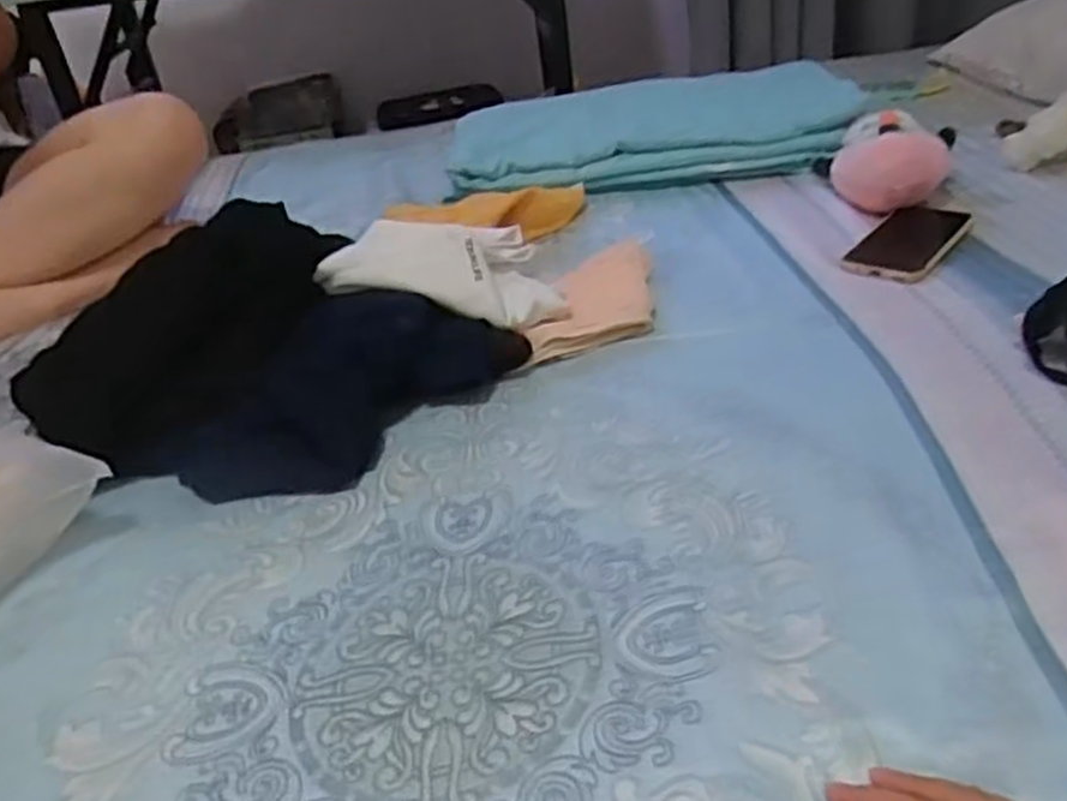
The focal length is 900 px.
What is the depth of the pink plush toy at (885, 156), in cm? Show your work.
Opposite edges: (814, 162), (951, 162)
Actual size ≈ 14.1 cm
Size in the image = 951 - 814 = 137 px
Distance from the camera = focal length · actual size / size in the image = 900 · 14.1 / 137 = 92.6 cm
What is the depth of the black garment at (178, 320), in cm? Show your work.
Opposite edges: (284, 205), (58, 445)
Actual size ≈ 26.5 cm
Size in the image = √((284 - 58)² + (445 - 205)²) = 330 px
Distance from the camera = focal length · actual size / size in the image = 900 · 26.5 / 330 = 72.3 cm
